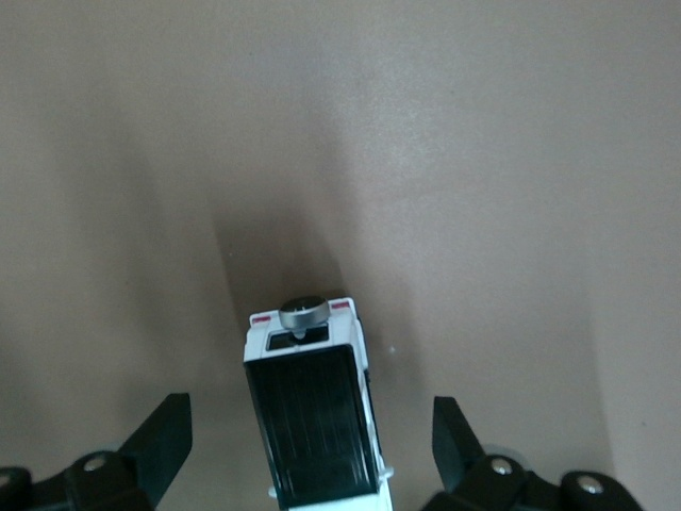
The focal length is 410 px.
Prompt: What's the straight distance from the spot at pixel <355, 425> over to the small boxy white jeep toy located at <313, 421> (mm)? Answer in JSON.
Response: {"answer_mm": 17}

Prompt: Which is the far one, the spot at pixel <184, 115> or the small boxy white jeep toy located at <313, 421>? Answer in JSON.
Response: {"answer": "spot at pixel <184, 115>"}

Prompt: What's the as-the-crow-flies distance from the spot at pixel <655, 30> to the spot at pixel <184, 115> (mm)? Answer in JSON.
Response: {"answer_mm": 218}

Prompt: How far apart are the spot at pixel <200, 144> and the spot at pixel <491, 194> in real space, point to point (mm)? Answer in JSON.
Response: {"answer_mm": 139}

